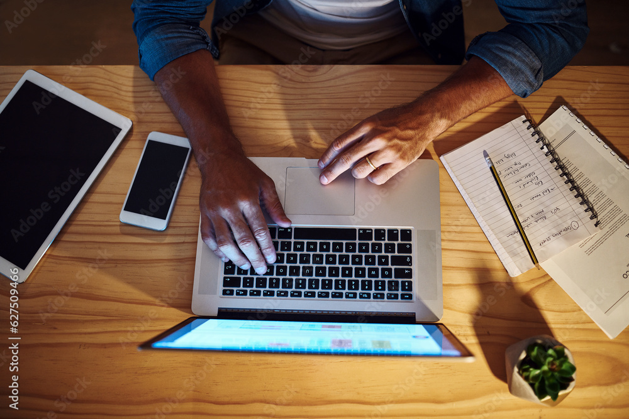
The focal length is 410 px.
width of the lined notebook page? 13.0 cm, roughly.
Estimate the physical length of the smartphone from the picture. I make the smartphone about 14.1 cm.
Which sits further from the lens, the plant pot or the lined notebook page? That's the lined notebook page.
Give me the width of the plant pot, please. That'd be about 8.6 cm.
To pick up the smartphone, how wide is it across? I'd say 6.6 cm.
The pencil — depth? The depth is 56.0 cm.
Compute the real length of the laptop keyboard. 25.6 cm end to end.
